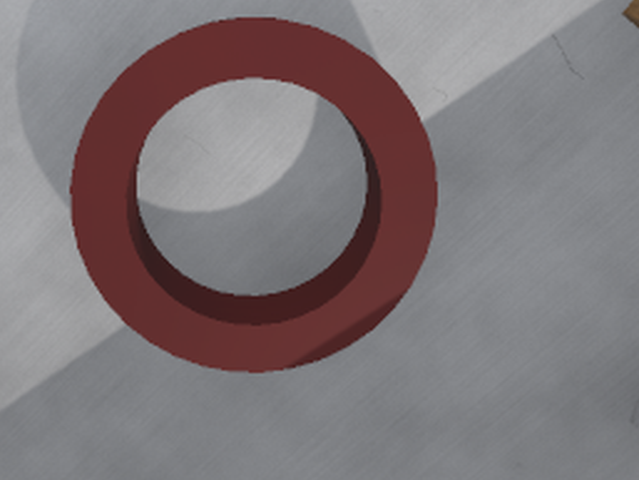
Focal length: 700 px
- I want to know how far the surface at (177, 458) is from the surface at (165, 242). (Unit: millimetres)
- approx. 85 millimeters
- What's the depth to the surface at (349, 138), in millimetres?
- approx. 228 millimeters
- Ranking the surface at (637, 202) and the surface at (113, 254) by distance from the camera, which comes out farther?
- the surface at (637, 202)
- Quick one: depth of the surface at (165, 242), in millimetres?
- approx. 231 millimeters
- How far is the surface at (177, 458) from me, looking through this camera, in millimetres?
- approx. 258 millimeters
